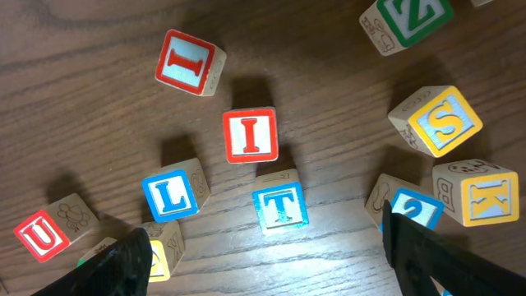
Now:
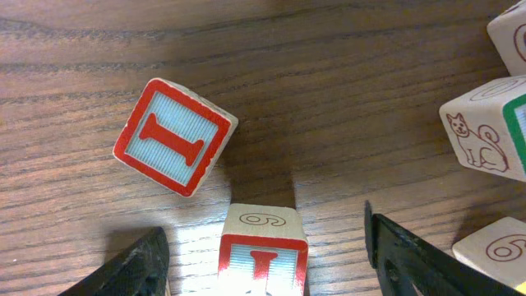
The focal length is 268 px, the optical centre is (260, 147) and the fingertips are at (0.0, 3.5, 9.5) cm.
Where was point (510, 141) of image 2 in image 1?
[386, 23]
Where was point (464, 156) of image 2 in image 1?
[380, 47]
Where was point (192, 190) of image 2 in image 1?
[201, 90]
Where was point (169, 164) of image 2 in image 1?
[186, 78]
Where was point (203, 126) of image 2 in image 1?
[200, 51]
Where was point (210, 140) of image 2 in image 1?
[206, 58]
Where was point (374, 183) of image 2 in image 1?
[323, 81]
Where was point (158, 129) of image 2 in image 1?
[177, 58]
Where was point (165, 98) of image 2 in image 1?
[177, 39]
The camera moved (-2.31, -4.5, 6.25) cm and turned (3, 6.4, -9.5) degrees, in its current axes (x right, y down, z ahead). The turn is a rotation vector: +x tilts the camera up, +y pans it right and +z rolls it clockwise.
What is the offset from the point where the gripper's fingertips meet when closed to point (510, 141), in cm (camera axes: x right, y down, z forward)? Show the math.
Match in image 1: (386, 23)
Lens distortion: small
Corrected for the turn = (386, 23) rotated by (-3, -6.4, 9.5) degrees = (365, 63)
Disparity in x = 365 - 510 = -145 px
Pixels from centre = 365 - 260 = 105 px
Depth = (focal length * move right - pixels from centre * move ahead) / disparity = (268 * (-2.31) - 105 * 6.25) / (-145) = (-619.08 - 656.25) / (-145) = -1275.33 / (-145) = 8.8 cm
Right of the camera ≈ 8.4 cm
Down from the camera ≈ -0.2 cm
From the fingertips = (right, down, depth) - fingertips = (8.4, -0.2, 8.8) - (0.0, 3.5, 9.5) = (8.4, -3.7, -0.7) cm
Between the fingers? no
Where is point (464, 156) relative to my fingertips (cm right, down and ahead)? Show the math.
Match in image 1: (380, 47)
Lens distortion: small
Corrected for the turn = (380, 47) rotated by (-3, -6.4, 9.5) degrees = (357, 84)
Disparity in x = 357 - 464 = -107 px
Pixels from centre = 357 - 260 = 97 px
Depth = (focal length * move right - pixels from centre * move ahead) / disparity = (268 * (-2.31) - 97 * 6.25) / (-107) = (-619.08 - 606.25) / (-107) = -1225.33 / (-107) = 11.5 cm
Right of the camera = (x - centre x) * depth / focal length = (464 - 260) * 11.5 / 268 = 8.8 cm
Down from the camera = (y - centre y) * depth / focal length = (156 - 147) * 11.5 / 268 = 0.4 cm
From the fingertips = (right, down, depth) - fingertips = (8.8, 0.4, 11.5) - (0.0, 3.5, 9.5) = (8.8, -3.1, 2.0) cm
Between the fingers? no
